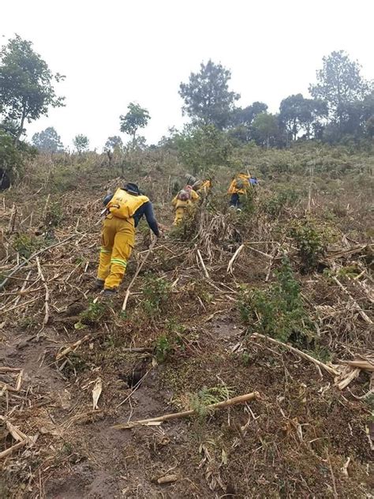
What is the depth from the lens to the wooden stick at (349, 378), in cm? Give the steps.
Edges: (338, 389), (359, 369)
True size across the line of sight ≈ 22.3 cm
Size in the image = √((359 − 338)² + (389 − 369)²) = 29 px
Focal length ≈ 370 px
Depth = focal length × true size / size in the image = 370 × 22.3 / 29 = 284.5 cm
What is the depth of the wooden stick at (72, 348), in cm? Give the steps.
Edges: (55, 359), (89, 335)
True size across the line of sight ≈ 38.1 cm
Size in the image = √((89 − 55)² + (359 − 335)²) = 42 px
Depth = focal length × true size / size in the image = 370 × 38.1 / 42 = 335.6 cm
